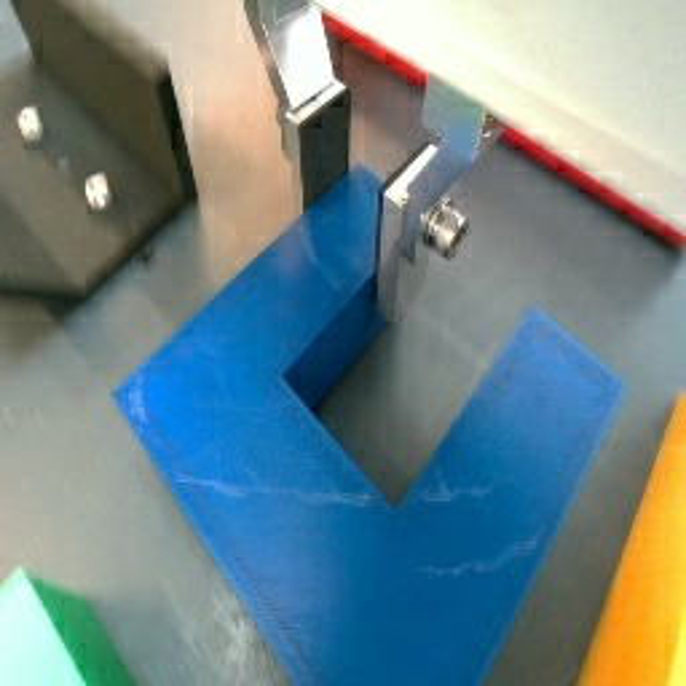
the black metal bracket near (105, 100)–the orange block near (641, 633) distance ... 9.3 inches
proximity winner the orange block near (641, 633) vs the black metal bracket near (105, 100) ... the orange block
